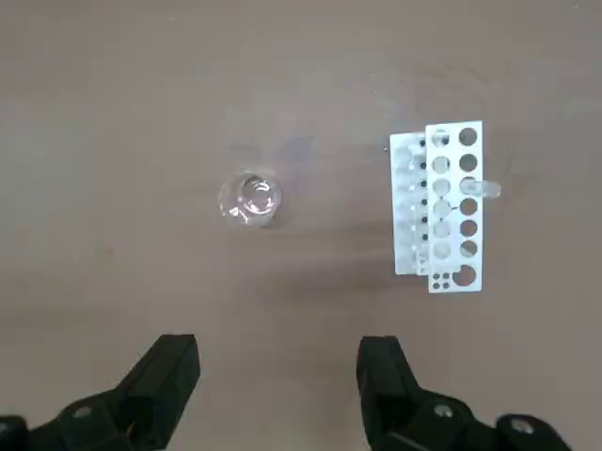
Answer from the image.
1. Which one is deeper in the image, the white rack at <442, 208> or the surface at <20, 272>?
surface at <20, 272>
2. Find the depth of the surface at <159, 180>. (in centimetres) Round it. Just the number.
58
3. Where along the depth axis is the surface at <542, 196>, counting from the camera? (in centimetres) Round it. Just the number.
55
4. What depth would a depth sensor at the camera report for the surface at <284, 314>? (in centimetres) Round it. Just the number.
60
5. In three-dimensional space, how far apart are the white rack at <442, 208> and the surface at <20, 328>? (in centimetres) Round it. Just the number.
72
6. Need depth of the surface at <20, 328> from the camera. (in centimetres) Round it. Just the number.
63
